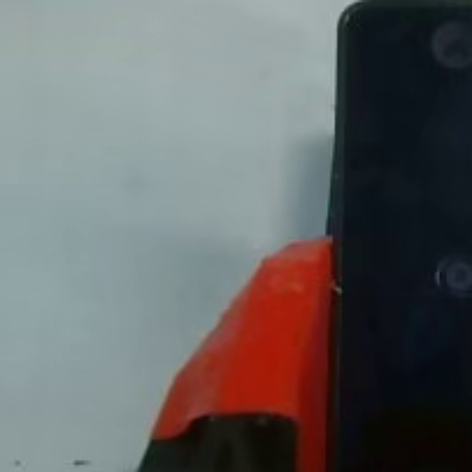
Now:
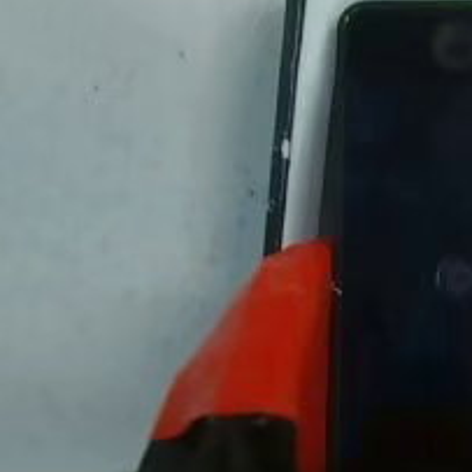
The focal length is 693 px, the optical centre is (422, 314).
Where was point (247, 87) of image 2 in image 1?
[304, 184]
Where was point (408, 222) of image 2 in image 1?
moved
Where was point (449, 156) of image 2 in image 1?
moved
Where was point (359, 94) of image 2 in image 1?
moved
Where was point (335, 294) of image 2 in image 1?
on the gripper
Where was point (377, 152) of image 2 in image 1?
moved
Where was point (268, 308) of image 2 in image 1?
on the gripper
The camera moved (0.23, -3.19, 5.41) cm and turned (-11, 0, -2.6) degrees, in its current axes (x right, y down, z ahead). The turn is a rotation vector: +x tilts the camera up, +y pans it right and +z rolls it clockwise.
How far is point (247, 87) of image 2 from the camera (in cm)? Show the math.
Same point in image 1: (304, 184)
Lens distortion: small
Corrected for the turn = (304, 184) rotated by (11, 0, 2.6) degrees = (307, 34)
Disparity in x = 307 - 247 = 60 px
Pixels from centre = 307 - 422 = -115 px
Depth = (focal length · move right - pixels from centre · move ahead) / disparity = (693 · 0.23 - (-115) · 5.41) / 60 = (159.39 - (-622.15)) / 60 = 781.54 / 60 = 13.0 cm
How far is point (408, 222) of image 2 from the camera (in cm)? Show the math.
Same point in image 1: it moved, so can't triangulate
Estimated depth ≈ 10.7 cm
